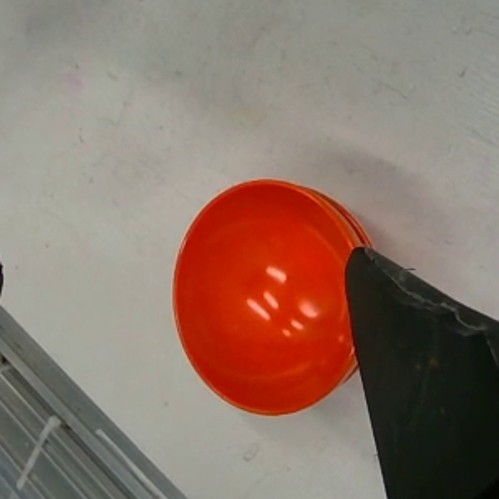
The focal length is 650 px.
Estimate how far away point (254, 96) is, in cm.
41.4
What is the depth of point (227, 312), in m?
0.35
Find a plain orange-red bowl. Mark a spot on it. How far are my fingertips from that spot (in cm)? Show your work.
Where the fingertips would meet: pixel (172, 262), depth ≈ 14.9 cm
Plain orange-red bowl: pixel (259, 280), depth ≈ 34.1 cm
Ahead = object depth - fingertip depth = 34.1 - 14.9 = 19.2 cm
Right of the fingertips ≈ 3.8 cm
Down from the fingertips ≈ 3.1 cm
Total distance = sqrt(ahead^2 + right^2 + down^2) = sqrt(19.2^2 + 3.8^2 + 3.1^2) = 19.8 cm
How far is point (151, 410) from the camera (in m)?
0.44
